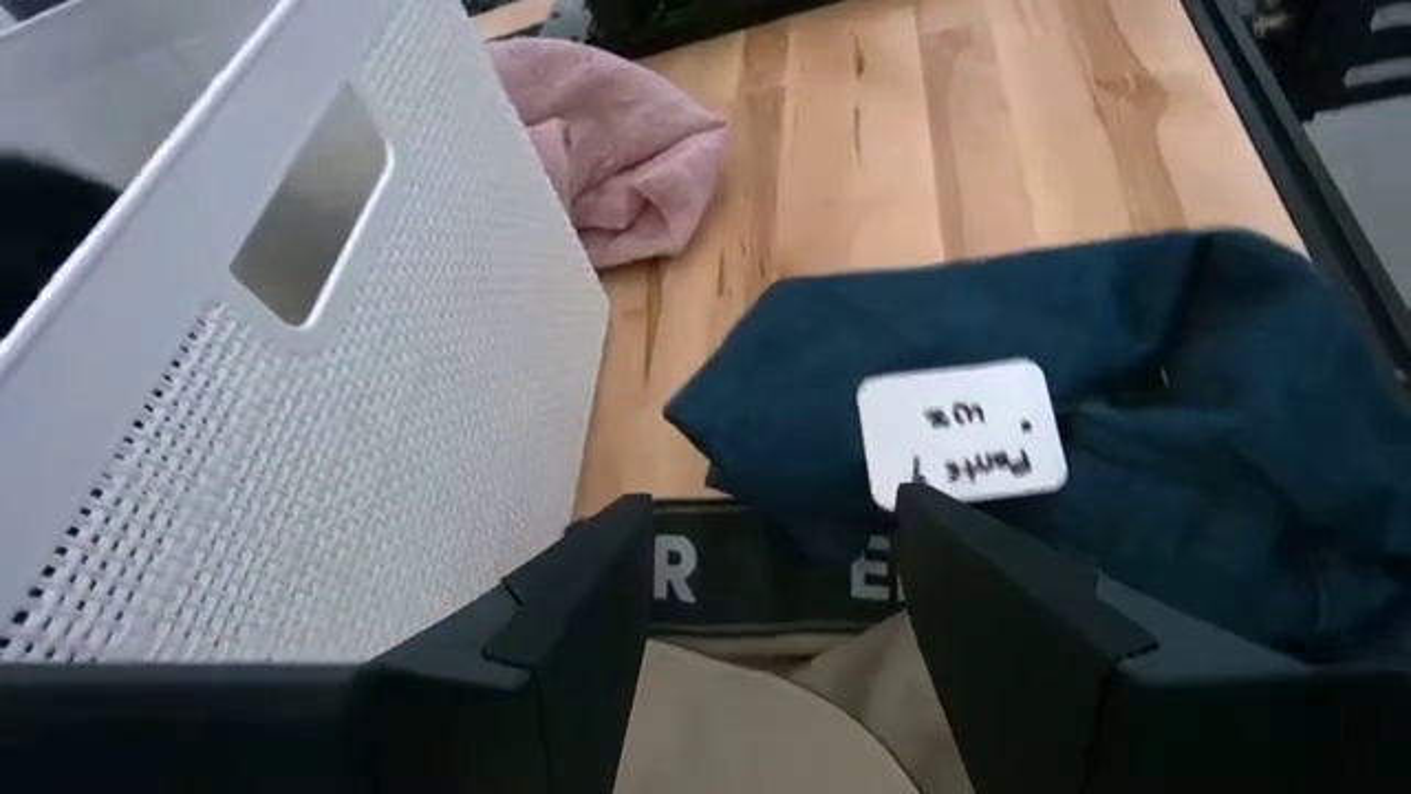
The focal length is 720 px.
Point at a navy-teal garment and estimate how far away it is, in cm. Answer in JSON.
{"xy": [1147, 420], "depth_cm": 17.8}
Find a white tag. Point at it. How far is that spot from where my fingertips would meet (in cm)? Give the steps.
Where the fingertips would meet: pixel (777, 529), depth ≈ 11.0 cm
White tag: pixel (966, 433), depth ≈ 19.2 cm
Ahead = object depth - fingertip depth = 19.2 - 11.0 = 8.2 cm
Right of the fingertips ≈ 5.9 cm
Down from the fingertips ≈ -1.1 cm
Distance = √(ahead² + right² + down²) = √(8.2² + 5.9² + (-1.1)²) = 10.2 cm
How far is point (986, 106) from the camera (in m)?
0.407
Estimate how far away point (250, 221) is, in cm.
17.6
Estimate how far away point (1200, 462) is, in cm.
17.1
